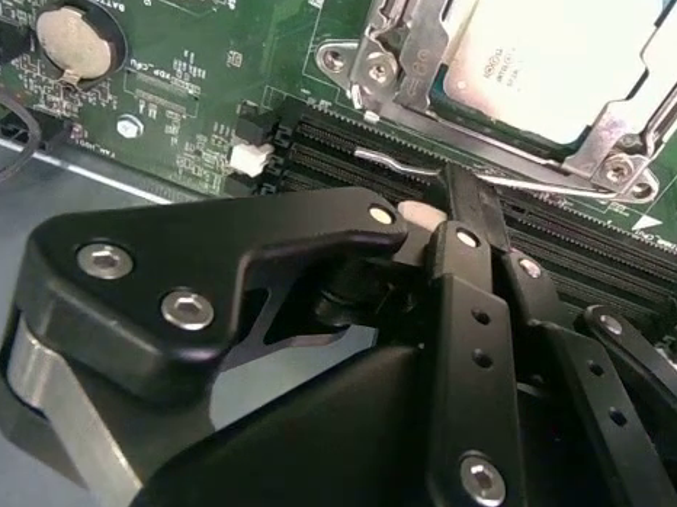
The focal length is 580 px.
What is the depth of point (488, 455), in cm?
6.7
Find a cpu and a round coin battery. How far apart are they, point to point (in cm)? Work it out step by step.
Cpu: pixel (562, 37), depth ≈ 13.5 cm
Round coin battery: pixel (77, 37), depth ≈ 15.2 cm
Gap in the image plane ≈ 12.5 cm
Depth gap = 15.2 − 13.5 = 1.7 cm
Distance = √(gap in the image plane² + depth gap²) = √(12.5² + 1.7²) = 12.6 cm
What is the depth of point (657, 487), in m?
0.075
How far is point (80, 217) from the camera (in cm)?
7.5
